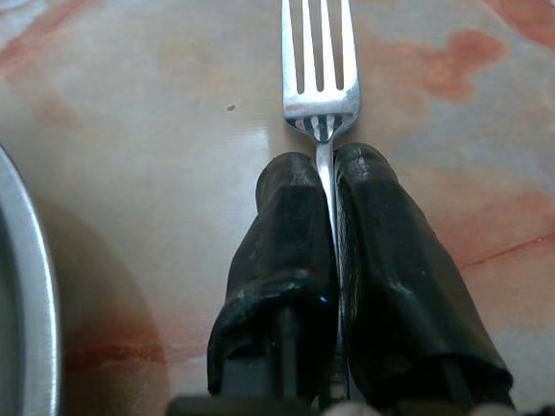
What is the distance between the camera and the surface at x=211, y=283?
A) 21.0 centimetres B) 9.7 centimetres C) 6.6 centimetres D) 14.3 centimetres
B)

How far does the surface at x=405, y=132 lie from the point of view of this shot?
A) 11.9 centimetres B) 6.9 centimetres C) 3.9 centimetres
A)

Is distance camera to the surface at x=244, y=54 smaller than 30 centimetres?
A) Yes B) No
A)

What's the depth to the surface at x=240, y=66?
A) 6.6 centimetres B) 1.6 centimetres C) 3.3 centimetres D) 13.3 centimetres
D)

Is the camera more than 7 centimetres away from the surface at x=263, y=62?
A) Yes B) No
A)

